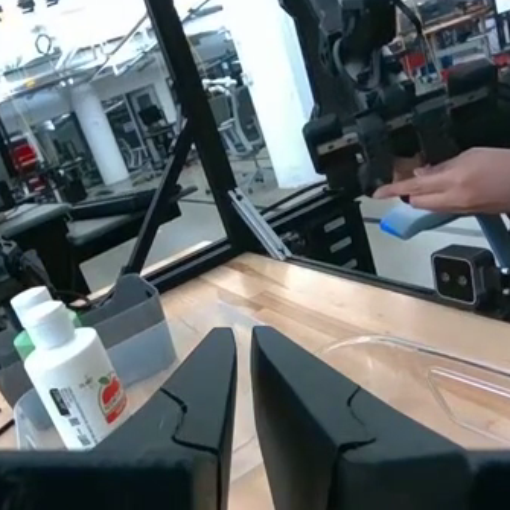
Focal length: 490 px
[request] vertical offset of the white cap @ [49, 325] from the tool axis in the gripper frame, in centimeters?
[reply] For the arm to point straight at the white cap @ [49, 325], its up/down shift in gripper coordinates is 8.6 centimeters down.
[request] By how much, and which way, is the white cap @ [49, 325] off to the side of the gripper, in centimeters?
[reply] From here, 10.1 centimeters to the left.
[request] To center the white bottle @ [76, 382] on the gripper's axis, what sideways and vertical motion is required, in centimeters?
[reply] Shift 9.5 centimeters to the left and 14.4 centimeters down.
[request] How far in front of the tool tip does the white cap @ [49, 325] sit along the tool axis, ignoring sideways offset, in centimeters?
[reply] 17.2 centimeters more.
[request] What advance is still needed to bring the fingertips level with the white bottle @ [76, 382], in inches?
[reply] Around 7.8 inches forward.
